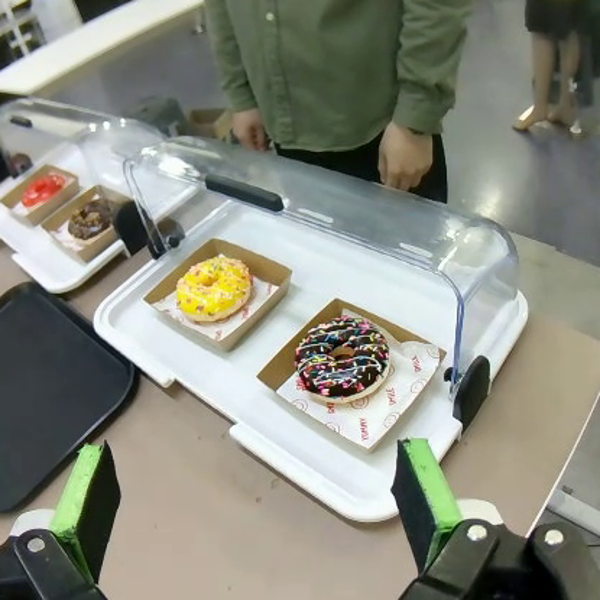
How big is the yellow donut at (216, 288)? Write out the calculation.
Real size ≈ 9.4 cm
Edge pixels: (180, 307), (249, 272)
Size in pixels = sqrt((249 - 180)^2 + (307 - 272)^2) = 77 px
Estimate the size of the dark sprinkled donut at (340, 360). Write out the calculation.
Real size ≈ 9.0 cm
Edge pixels: (299, 374), (386, 342)
Size in pixels = sqrt((386 - 299)^2 + (374 - 342)^2) = 93 px
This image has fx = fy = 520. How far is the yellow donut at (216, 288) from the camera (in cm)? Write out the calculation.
Distance from the camera = focal length * real size / size in pixels = 520 * 9.4 / 77 = 63.5 cm
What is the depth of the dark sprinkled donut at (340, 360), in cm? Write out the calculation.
Distance from the camera = focal length * real size / size in pixels = 520 * 9.0 / 93 = 50.3 cm
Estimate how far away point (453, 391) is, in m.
0.445
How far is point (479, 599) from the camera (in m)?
0.087
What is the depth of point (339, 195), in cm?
45.1
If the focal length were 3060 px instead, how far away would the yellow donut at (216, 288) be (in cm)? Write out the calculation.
Distance from the camera = focal length * real size / size in pixels = 3060 * 9.4 / 77 = 373.6 cm
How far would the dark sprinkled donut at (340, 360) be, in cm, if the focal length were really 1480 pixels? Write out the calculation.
Distance from the camera = focal length * real size / size in pixels = 1480 * 9.0 / 93 = 143.2 cm
